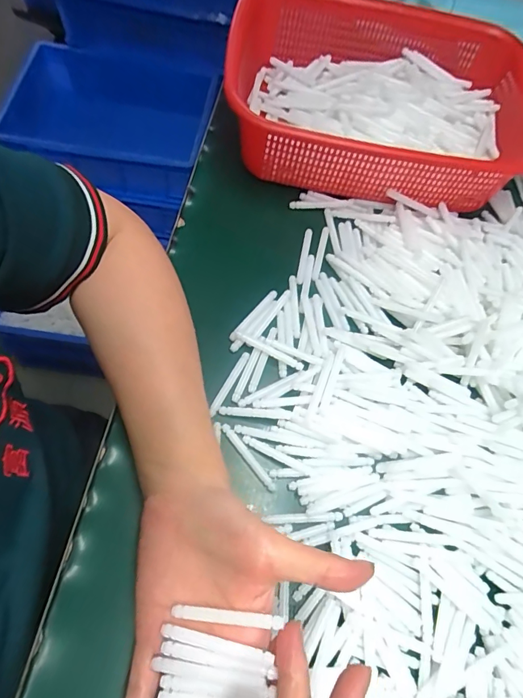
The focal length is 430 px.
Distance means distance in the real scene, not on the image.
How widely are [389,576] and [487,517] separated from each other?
0.08 m

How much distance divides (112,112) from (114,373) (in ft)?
3.31

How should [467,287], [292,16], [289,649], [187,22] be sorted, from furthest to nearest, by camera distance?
1. [187,22]
2. [292,16]
3. [467,287]
4. [289,649]

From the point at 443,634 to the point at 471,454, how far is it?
4.77 inches

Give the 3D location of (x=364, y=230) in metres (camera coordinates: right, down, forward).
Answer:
(0.094, -0.106, 0.404)

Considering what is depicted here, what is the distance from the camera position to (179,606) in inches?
8.40

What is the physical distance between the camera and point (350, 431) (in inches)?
12.17

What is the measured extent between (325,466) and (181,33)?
100.3 centimetres

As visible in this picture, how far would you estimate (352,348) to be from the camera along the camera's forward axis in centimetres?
34.4

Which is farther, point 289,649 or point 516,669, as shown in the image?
point 516,669

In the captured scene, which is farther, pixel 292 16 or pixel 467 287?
pixel 292 16

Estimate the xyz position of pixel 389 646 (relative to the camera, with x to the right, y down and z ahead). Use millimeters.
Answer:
(80, 186, 253)

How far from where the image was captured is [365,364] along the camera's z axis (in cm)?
33.8

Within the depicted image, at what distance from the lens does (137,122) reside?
1068mm

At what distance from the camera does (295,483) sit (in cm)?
29.7

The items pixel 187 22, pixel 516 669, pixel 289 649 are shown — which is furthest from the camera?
pixel 187 22

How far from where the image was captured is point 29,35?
1.49 metres

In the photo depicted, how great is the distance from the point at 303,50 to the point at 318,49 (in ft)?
0.07

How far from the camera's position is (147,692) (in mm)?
202

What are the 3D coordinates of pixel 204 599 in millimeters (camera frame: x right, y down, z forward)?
(-30, 131, 212)

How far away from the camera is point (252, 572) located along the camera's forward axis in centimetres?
20.6

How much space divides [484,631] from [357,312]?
0.791 ft

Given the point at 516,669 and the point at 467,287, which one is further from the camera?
the point at 467,287
